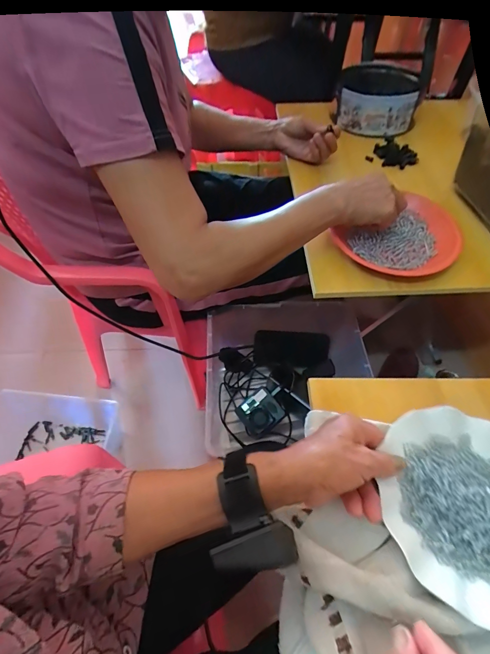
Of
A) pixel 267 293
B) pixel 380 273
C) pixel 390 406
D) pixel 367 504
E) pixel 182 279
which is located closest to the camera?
pixel 367 504

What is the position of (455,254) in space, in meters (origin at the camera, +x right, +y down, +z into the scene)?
(0.303, -0.104, 0.487)

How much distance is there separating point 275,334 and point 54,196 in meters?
0.48

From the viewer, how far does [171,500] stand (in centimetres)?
29.3

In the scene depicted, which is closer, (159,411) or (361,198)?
(361,198)

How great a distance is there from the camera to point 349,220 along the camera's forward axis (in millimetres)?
468

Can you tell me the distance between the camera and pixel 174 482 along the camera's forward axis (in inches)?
11.97

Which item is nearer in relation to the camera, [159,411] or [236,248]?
[236,248]

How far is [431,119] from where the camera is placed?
73.0 cm

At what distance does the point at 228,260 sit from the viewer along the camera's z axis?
397 mm

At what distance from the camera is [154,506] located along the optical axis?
0.954 ft

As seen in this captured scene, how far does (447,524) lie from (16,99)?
0.61 m

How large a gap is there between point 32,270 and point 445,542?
628mm

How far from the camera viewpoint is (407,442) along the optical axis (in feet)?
1.17

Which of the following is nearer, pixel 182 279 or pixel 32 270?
pixel 182 279

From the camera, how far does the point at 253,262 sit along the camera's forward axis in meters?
0.41

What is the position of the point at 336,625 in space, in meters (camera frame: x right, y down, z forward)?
(0.077, 0.253, 0.286)

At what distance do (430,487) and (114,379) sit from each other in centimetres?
87.8

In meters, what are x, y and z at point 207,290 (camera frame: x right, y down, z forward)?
(-0.046, -0.045, 0.410)

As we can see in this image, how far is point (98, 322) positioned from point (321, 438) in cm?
59.9

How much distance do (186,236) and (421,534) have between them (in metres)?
0.38

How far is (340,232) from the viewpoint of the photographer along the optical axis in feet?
1.68

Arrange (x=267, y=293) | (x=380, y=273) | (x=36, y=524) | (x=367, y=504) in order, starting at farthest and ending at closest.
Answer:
(x=267, y=293), (x=380, y=273), (x=367, y=504), (x=36, y=524)
